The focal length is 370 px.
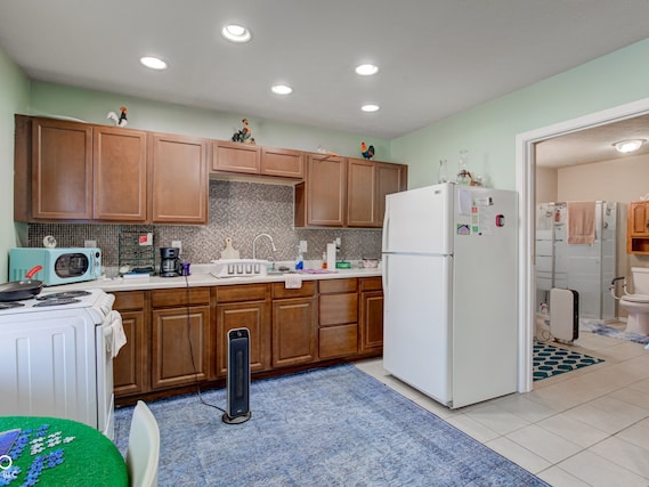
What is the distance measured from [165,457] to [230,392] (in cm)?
52

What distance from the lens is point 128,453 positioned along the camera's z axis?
0.92 m

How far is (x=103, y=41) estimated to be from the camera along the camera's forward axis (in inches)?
91.1

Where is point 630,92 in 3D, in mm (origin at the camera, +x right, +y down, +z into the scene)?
(1892, -931, 2270)

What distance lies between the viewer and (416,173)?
13.4ft

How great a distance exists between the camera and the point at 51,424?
99 cm

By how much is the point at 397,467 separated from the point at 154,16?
281 cm

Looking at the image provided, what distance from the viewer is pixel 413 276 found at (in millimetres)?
2967

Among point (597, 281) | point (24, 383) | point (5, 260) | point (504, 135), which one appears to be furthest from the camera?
point (597, 281)

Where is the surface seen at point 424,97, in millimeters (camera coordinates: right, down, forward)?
(854, -1239, 3138)

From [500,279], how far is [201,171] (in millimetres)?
2603

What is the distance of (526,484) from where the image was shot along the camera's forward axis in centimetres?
187

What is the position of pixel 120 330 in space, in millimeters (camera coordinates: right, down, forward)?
(-1216, 517, 2233)

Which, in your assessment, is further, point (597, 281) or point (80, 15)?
point (597, 281)

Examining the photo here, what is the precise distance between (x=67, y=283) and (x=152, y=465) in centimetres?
242

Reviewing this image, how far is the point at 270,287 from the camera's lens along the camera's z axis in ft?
10.6

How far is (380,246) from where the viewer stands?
4.48m

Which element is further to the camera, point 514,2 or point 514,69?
point 514,69

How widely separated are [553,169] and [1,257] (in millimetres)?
7094

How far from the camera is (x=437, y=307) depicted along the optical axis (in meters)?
2.71

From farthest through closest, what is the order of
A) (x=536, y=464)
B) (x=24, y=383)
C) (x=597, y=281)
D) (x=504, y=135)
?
(x=597, y=281)
(x=504, y=135)
(x=536, y=464)
(x=24, y=383)

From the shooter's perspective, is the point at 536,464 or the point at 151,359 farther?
the point at 151,359

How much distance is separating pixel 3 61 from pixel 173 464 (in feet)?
8.94
